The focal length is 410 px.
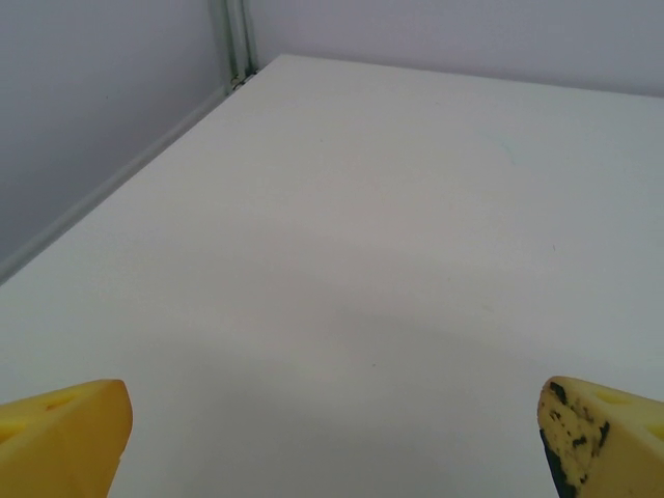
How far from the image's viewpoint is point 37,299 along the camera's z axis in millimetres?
218

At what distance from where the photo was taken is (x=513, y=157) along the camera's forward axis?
304mm

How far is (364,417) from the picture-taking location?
0.168 m

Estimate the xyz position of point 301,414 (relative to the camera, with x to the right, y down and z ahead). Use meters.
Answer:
(-0.011, 0.069, 0.169)

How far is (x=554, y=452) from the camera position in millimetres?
87

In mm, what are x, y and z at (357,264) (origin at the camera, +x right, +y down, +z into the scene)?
(16, 8, 230)

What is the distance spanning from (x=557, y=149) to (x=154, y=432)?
323 millimetres

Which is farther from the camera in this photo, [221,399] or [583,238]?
[583,238]

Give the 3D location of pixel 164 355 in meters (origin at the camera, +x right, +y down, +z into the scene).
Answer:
(-0.078, 0.050, 0.191)

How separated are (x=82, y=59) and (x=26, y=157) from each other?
92 millimetres

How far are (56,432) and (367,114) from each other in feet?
1.097

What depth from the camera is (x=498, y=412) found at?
0.168 m

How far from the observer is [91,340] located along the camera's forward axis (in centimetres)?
19.8

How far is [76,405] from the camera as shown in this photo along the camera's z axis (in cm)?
7.7

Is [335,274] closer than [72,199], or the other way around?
[335,274]

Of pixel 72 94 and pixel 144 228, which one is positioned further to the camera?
pixel 72 94

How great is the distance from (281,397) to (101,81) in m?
0.318

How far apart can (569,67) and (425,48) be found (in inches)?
5.50

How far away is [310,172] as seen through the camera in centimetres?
29.5

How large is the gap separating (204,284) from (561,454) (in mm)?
182

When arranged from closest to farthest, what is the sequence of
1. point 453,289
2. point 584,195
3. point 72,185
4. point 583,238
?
point 453,289 < point 583,238 < point 584,195 < point 72,185

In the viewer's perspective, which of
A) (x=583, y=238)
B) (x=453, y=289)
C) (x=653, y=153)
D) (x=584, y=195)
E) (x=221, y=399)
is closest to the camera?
(x=221, y=399)

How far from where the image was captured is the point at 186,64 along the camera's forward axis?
16.94 inches
